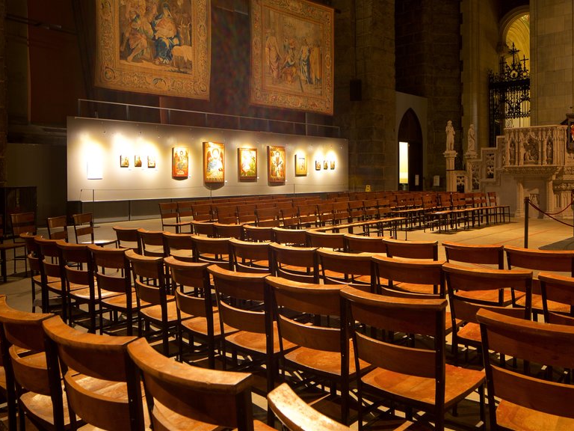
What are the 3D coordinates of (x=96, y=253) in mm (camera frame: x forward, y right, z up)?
(3856, -1472, -291)

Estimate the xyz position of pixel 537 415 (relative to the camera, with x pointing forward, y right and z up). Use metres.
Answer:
(1.94, 1.00, -0.80)

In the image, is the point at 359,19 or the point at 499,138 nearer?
the point at 499,138

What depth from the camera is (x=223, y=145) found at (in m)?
16.4

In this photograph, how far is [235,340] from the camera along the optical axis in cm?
297

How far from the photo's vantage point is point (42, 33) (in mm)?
14385

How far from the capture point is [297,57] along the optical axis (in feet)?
59.4

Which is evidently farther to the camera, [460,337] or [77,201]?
[77,201]

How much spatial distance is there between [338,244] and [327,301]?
2.49 meters

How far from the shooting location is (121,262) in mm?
3745

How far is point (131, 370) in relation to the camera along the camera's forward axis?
152 centimetres

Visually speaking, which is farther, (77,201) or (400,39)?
(400,39)

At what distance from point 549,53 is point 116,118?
1629cm

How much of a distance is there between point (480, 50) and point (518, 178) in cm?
1271

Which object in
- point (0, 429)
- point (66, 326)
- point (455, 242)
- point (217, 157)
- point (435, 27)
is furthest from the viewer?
point (435, 27)

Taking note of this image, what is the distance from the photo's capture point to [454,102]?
2534 cm

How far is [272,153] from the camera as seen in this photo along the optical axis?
1792 cm

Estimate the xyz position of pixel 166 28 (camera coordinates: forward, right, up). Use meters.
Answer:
(14.25, -3.45, 5.34)

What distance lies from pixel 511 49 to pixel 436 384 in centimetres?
3149

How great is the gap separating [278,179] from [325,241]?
13334 millimetres

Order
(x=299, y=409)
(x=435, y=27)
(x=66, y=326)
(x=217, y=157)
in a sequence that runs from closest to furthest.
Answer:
(x=299, y=409)
(x=66, y=326)
(x=217, y=157)
(x=435, y=27)

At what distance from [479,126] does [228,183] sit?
15018mm

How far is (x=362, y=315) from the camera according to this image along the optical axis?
2.13 m
